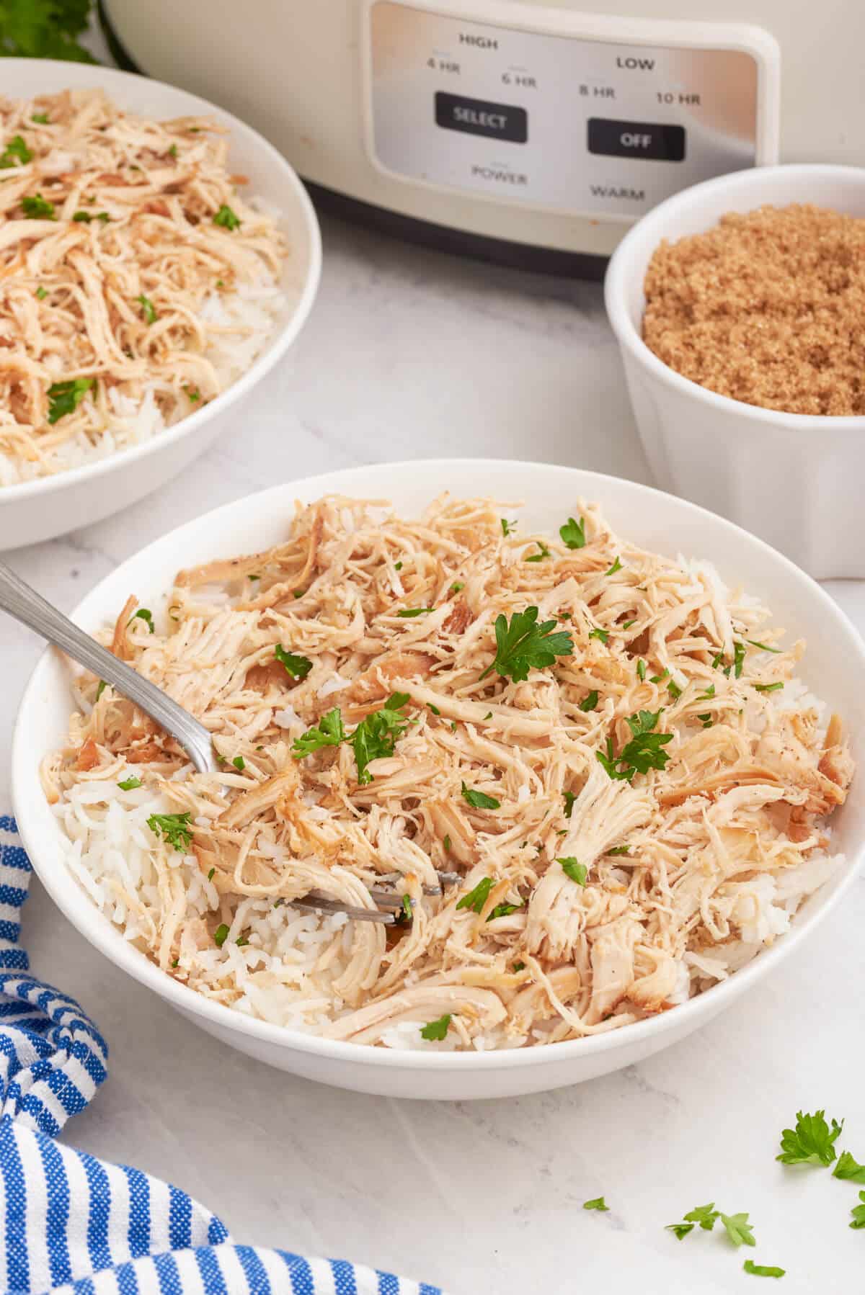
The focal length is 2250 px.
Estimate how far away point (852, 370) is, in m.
0.624
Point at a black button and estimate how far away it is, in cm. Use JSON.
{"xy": [637, 140], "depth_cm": 68.3}
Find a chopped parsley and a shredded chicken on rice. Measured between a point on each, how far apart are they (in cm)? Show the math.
Chopped parsley: pixel (527, 645), depth ≈ 55.2 cm
Shredded chicken on rice: pixel (451, 775), depth ≈ 53.2 cm
Gap across the image ≈ 3.6 cm
Depth gap = 55.2 − 53.2 = 2.0 cm
Straight-line distance = √(gap across the image² + depth gap²) = √(3.6² + 2.0²) = 4.1 cm
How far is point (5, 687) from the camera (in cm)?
64.7
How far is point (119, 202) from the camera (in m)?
0.716
